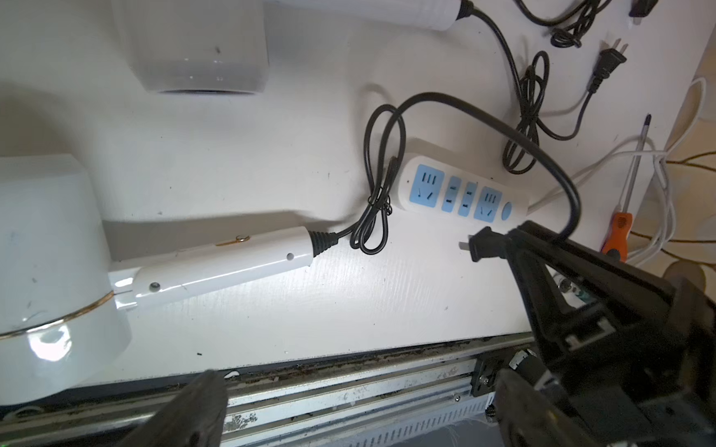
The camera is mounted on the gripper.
**Checking: how far is the white tabletop at (265, 154) from my camera right now?**
Looks like 221 millimeters.

**Tell me which of the point at (77, 242) and the point at (390, 46) is more distant from the lens.**
The point at (390, 46) is further away.

**what is distance between the white tabletop at (265, 154) and the point at (664, 221)**
Around 718 millimeters.

**Work out which of the point at (201, 18) and the point at (462, 137) is closer to the camera.**
The point at (201, 18) sits closer.

**i need the depth for the point at (475, 213)**
299 millimeters.

**Checking: how far is the point at (550, 368) from my camera right now?**
I'd estimate 168 millimeters.

